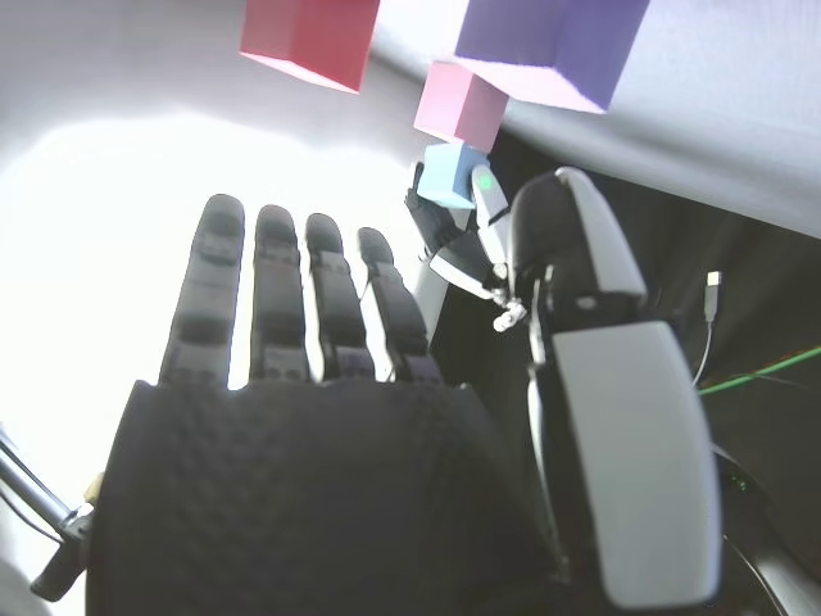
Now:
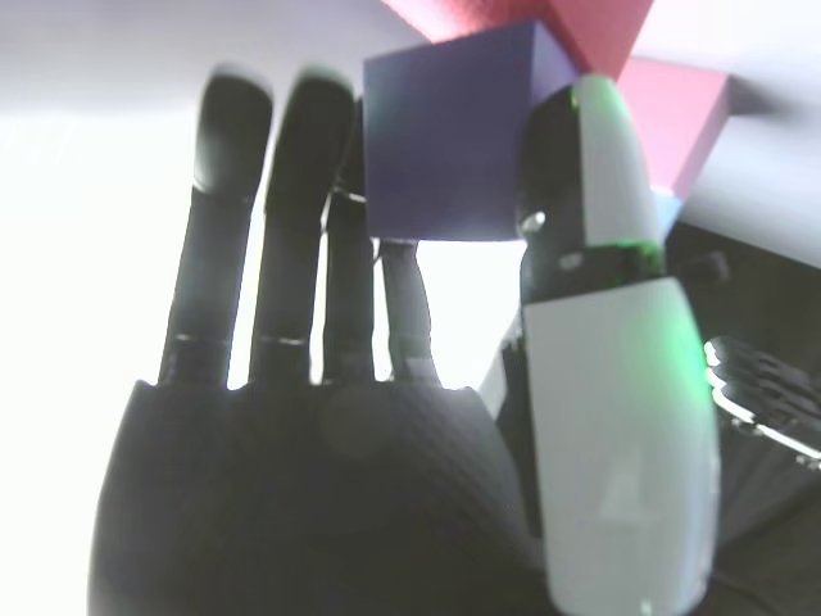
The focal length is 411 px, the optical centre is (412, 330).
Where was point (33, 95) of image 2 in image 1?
[92, 112]
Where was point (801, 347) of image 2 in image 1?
[676, 261]
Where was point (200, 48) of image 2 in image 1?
[176, 78]
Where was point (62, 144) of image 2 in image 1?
[107, 137]
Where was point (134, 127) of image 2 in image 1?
[144, 126]
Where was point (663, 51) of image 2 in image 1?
[438, 54]
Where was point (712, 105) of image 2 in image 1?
[467, 83]
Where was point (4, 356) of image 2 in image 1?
[80, 261]
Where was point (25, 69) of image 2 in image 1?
[87, 100]
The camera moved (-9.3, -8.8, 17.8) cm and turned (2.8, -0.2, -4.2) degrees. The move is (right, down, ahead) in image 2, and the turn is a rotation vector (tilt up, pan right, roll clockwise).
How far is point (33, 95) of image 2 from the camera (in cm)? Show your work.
Same point in image 1: (92, 112)
Lens distortion: too large to triangulate
Depth by eye: about 17.3 cm
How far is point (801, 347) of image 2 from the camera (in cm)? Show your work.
Same point in image 1: (676, 261)
Lens distortion: too large to triangulate
Depth by eye: about 63.8 cm
